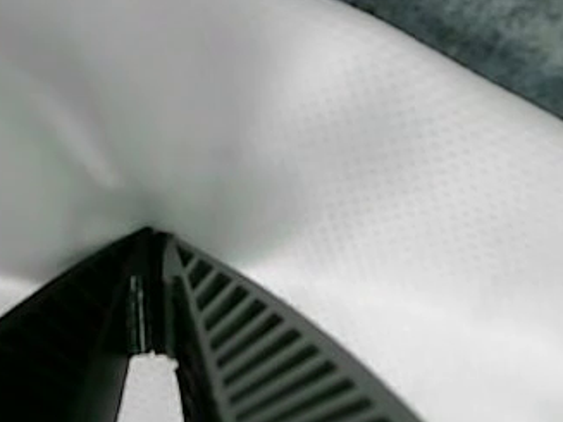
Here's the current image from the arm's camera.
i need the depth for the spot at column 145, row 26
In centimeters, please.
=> 12.4 cm
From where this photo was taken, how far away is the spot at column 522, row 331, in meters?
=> 0.163 m
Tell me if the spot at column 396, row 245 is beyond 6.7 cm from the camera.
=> yes
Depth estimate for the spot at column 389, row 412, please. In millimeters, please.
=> 101 mm
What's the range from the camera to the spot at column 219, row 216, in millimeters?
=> 143 mm
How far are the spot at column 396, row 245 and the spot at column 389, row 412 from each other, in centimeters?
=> 5.2 cm
